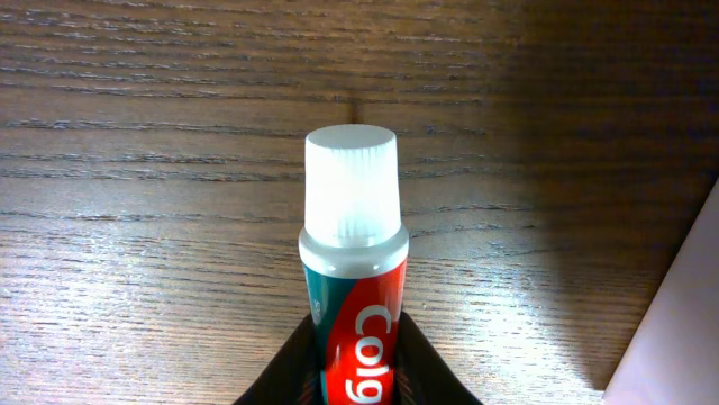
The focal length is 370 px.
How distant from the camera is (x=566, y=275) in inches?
3.63

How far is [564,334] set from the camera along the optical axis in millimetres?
101

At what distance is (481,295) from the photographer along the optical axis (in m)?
0.094

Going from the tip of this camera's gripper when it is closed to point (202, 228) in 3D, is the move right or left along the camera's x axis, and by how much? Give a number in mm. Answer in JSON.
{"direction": "left", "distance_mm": 36}

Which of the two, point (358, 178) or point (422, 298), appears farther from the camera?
point (422, 298)

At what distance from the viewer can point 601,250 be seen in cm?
8.9

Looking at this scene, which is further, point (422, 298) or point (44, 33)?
point (422, 298)

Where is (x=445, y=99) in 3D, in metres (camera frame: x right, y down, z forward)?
(0.017, -0.021, 0.074)

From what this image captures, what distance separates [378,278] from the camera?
64 mm

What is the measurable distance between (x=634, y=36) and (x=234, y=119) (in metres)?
0.080

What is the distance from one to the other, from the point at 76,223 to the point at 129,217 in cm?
1.3

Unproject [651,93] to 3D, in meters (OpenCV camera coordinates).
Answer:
(0.060, -0.022, 0.074)

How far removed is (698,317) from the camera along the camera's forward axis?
8.3cm

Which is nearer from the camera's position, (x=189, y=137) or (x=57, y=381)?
(x=189, y=137)

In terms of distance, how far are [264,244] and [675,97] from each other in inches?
3.71

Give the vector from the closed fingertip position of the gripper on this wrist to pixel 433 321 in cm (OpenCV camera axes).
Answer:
(2.0, -0.2, 0.2)

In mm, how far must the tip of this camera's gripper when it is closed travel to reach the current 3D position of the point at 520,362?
50

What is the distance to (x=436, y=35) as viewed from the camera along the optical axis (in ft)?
0.226

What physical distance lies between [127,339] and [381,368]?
7.2cm

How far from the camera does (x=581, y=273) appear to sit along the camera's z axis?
9.2 cm

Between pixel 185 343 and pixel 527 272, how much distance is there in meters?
0.092

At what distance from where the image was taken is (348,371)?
0.238 feet

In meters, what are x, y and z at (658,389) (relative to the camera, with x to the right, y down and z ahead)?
(0.075, 0.047, 0.091)

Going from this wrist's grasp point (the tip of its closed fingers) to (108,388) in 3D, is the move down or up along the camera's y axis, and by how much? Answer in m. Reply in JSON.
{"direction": "down", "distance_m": 0.020}
